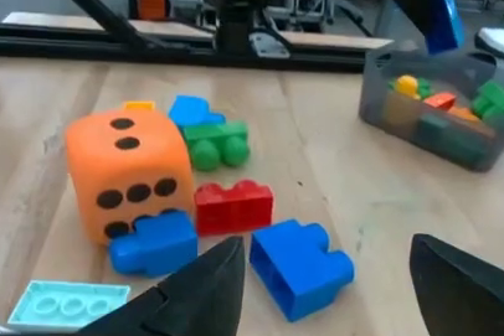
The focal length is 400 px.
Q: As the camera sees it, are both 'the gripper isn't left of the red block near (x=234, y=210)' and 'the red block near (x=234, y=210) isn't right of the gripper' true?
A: yes
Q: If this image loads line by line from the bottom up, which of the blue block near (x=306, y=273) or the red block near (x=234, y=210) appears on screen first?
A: the blue block
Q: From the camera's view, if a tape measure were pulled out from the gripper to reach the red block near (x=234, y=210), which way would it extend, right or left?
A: left
